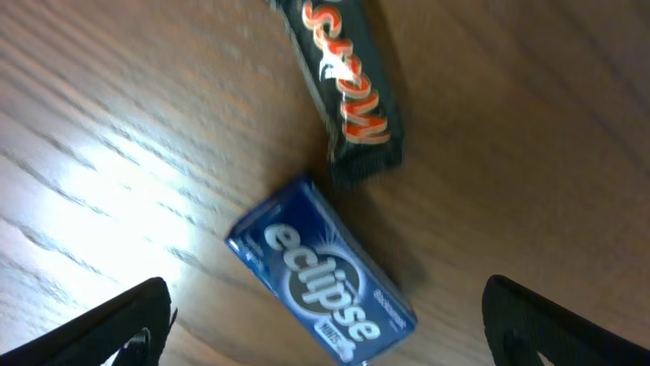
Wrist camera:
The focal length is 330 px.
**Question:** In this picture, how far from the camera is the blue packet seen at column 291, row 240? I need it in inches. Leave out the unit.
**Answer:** 4.7

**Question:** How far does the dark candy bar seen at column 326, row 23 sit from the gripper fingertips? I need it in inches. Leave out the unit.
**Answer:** 3.4

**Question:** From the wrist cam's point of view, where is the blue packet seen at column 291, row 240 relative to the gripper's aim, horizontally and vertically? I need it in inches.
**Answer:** left 0.4 and up 0.1

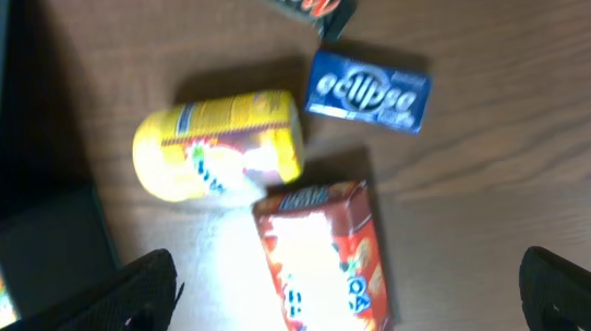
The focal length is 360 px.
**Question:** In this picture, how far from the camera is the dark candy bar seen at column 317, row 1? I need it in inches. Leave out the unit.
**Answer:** 8.6

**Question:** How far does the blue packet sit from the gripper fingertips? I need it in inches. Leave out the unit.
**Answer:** 5.9

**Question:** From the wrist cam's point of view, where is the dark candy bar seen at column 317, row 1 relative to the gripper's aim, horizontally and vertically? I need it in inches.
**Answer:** left 0.6 and up 2.4

